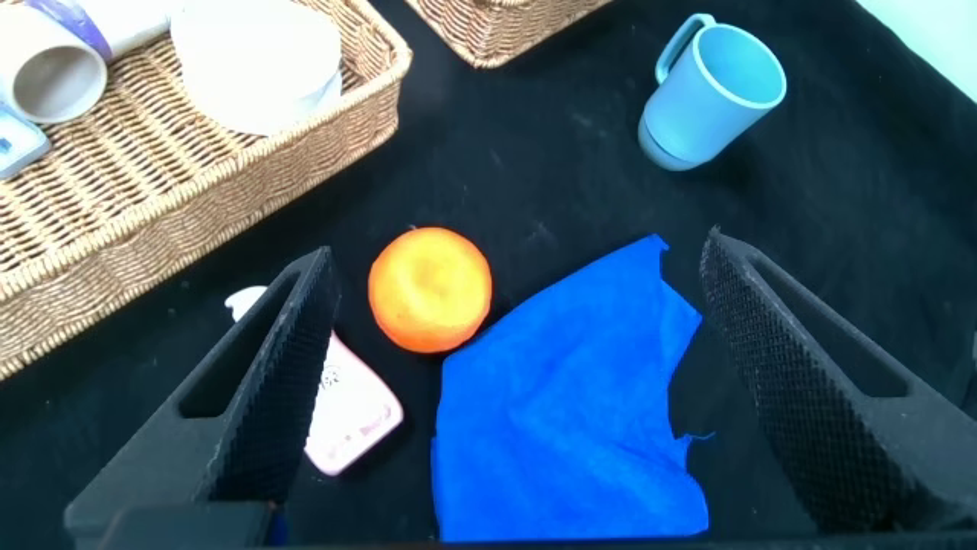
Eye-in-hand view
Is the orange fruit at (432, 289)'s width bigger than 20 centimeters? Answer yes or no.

No

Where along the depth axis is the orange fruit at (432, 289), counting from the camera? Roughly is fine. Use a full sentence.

The estimated depth of the orange fruit at (432, 289) from the camera is 28 centimeters.

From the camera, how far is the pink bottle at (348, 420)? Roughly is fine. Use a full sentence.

The range from the camera to the pink bottle at (348, 420) is 26 centimeters.

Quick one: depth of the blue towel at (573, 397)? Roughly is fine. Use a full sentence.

Measured from the camera, the blue towel at (573, 397) is 29 centimeters away.

